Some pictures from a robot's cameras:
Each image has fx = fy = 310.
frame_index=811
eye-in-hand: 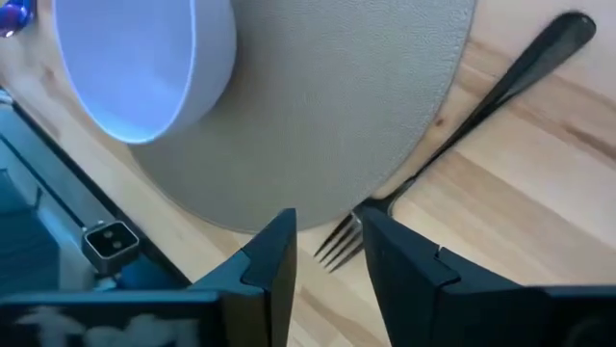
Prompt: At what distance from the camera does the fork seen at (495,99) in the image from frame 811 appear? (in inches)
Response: 6.7 in

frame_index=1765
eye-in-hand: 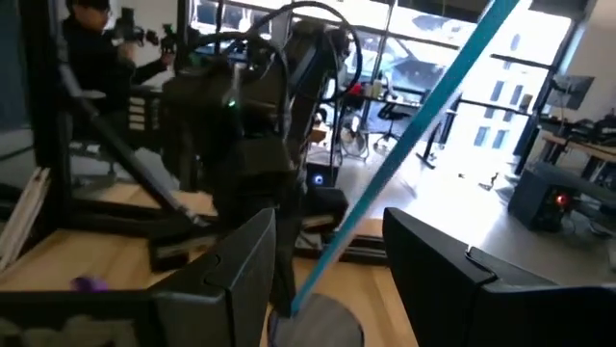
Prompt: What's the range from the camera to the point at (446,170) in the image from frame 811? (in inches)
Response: 7.6 in

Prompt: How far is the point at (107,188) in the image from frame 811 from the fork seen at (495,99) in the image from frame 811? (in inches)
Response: 16.7 in

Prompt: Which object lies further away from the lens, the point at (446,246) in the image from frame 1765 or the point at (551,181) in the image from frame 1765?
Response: the point at (551,181) in the image from frame 1765

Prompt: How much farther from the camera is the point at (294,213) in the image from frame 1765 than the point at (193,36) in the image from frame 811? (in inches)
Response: 4.7 in

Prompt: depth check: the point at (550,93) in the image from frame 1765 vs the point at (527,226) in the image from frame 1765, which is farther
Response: the point at (550,93) in the image from frame 1765

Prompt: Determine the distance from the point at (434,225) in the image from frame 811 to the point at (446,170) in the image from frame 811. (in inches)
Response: 1.5 in

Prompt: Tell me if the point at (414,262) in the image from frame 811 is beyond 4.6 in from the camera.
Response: no

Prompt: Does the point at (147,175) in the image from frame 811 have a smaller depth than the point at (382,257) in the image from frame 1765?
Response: yes

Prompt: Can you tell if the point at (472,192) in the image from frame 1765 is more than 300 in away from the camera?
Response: no

